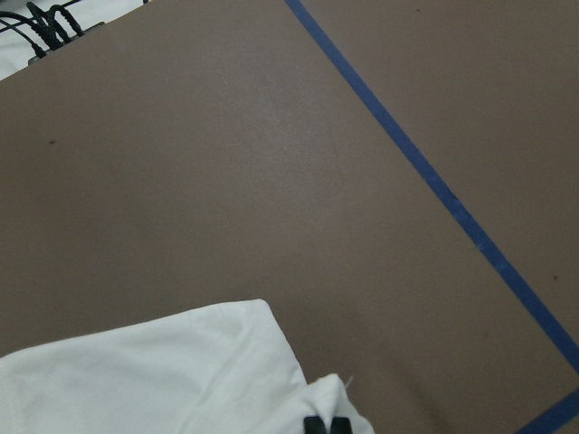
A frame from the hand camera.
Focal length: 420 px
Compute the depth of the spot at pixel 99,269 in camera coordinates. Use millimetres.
276
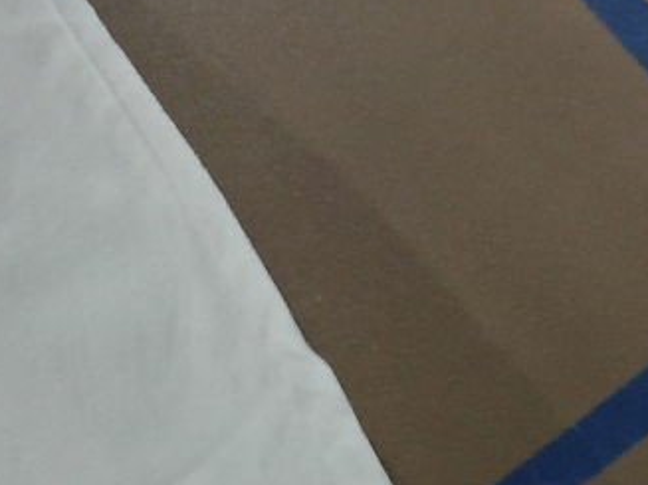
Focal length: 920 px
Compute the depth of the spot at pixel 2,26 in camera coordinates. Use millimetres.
208
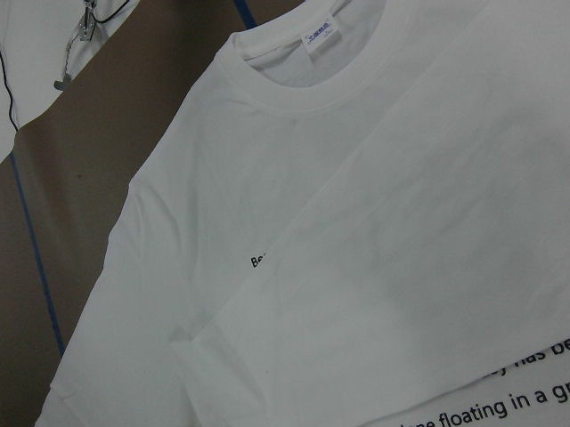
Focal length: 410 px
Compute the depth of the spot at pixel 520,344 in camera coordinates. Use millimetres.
254
